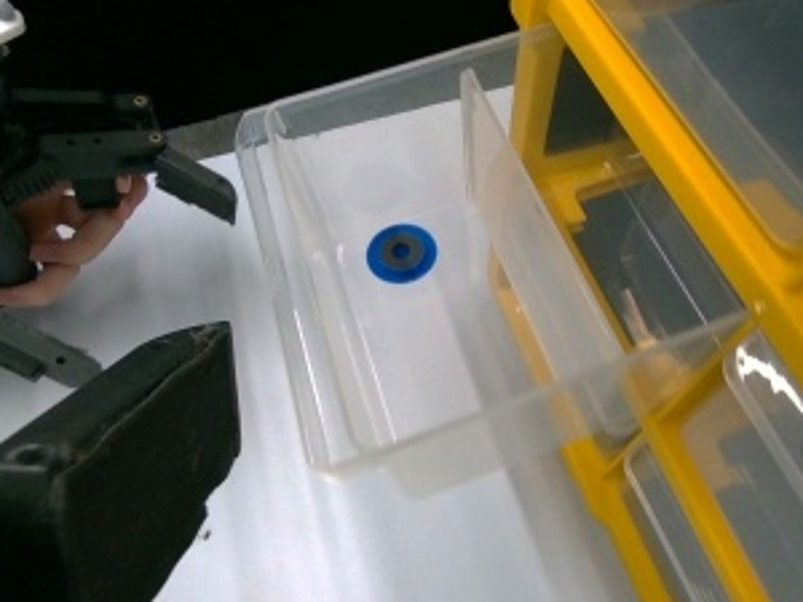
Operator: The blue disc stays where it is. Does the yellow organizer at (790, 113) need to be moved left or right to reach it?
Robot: left
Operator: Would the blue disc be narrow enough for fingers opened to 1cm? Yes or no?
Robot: no
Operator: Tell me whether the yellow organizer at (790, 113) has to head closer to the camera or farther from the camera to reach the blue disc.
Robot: farther
